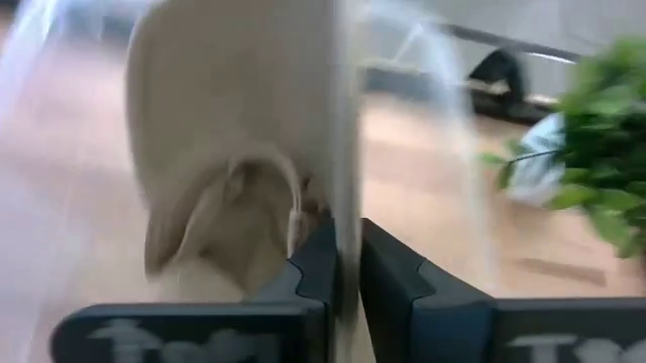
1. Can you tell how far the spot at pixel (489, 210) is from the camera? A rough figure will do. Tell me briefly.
303 mm, roughly.
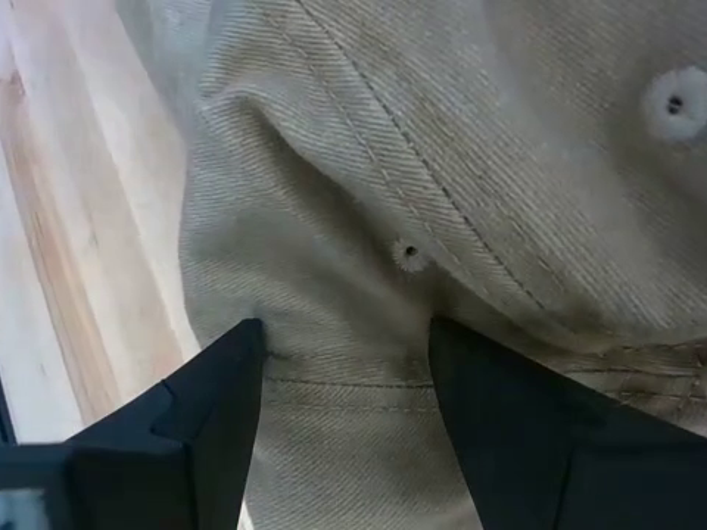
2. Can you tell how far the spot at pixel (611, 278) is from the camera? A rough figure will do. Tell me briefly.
85 mm, roughly.
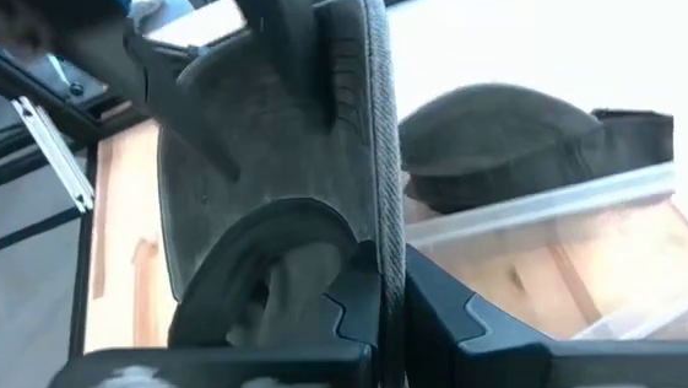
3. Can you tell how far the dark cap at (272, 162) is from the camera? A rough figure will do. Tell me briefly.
189 mm, roughly.
